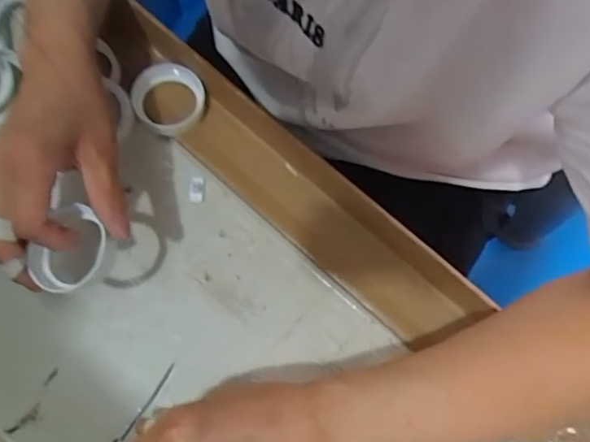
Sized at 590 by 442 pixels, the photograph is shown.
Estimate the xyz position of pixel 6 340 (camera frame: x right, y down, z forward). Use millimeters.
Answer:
(-196, 82, 384)

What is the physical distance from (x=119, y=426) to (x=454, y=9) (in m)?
0.324

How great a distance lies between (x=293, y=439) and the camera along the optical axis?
0.302 meters

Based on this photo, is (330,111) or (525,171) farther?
(525,171)

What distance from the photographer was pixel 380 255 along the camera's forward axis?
407 mm

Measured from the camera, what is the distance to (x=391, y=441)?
297 mm

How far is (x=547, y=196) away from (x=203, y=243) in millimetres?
291

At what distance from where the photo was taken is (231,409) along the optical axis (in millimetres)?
300

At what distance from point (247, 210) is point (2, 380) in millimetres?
201

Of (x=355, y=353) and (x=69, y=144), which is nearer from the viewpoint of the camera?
(x=69, y=144)

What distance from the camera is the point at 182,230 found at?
42.3cm

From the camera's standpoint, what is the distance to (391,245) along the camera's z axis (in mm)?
409

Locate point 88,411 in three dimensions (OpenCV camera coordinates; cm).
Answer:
(-13.9, 12.9, 38.0)

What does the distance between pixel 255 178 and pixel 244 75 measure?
8.5cm

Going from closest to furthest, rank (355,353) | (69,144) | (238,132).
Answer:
(69,144) < (355,353) < (238,132)

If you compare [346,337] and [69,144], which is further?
[346,337]

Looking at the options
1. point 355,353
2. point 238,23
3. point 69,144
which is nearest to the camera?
point 69,144

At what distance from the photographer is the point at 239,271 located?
1.359 feet

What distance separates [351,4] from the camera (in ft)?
0.928

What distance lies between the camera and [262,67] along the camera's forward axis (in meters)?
0.439

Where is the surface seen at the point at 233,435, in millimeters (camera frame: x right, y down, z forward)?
(-32, 112, 293)

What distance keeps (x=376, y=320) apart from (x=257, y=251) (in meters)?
0.100

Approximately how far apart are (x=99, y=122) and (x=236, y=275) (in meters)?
0.144
